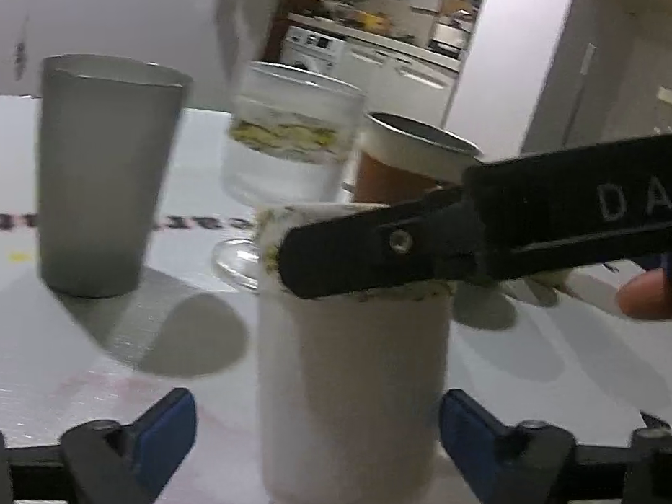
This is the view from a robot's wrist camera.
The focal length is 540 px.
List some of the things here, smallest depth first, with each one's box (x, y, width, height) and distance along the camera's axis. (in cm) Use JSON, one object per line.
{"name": "gray cup", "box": [38, 55, 154, 243], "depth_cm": 21.2}
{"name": "clear glass cup", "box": [213, 63, 153, 227], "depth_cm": 26.6}
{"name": "brown cup", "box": [354, 113, 127, 92], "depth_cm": 32.4}
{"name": "white storage shelf", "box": [334, 42, 122, 85], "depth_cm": 243.2}
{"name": "white washing machine", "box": [280, 26, 66, 50], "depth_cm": 295.9}

